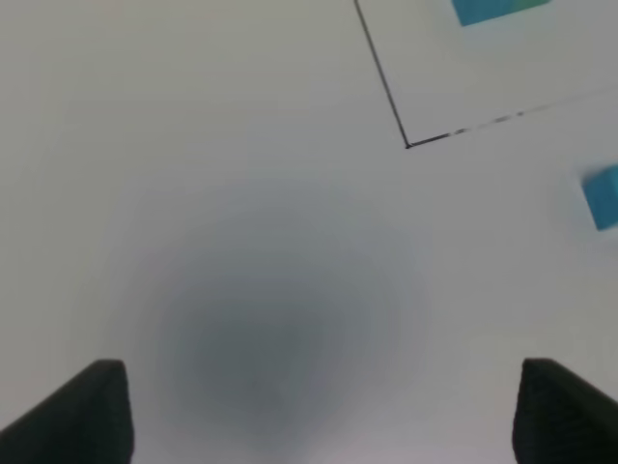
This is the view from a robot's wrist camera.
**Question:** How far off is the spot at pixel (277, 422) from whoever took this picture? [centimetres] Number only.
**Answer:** 40

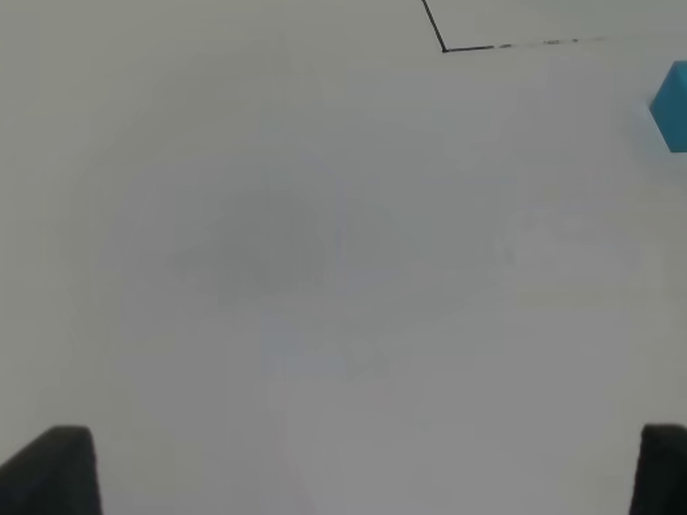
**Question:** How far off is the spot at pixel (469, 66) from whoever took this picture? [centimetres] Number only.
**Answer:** 54

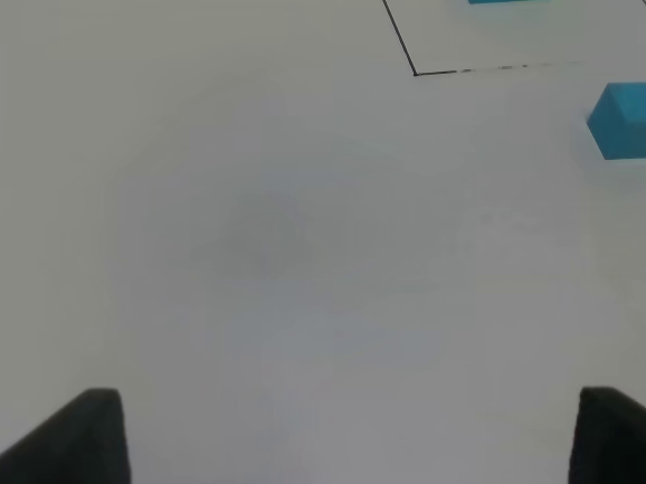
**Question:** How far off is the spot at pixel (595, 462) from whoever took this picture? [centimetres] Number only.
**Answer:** 11

